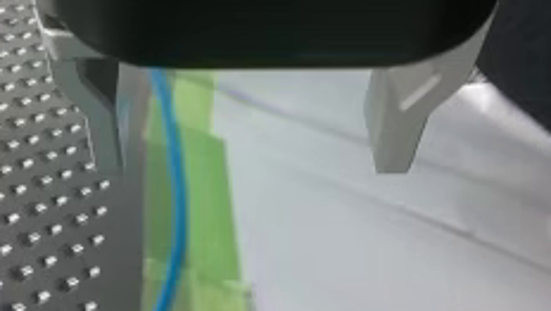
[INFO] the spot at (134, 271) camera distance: 326 mm
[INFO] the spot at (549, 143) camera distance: 698 mm
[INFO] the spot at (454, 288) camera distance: 436 mm
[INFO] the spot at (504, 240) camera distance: 509 mm
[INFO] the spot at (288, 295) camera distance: 363 mm
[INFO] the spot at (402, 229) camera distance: 461 mm
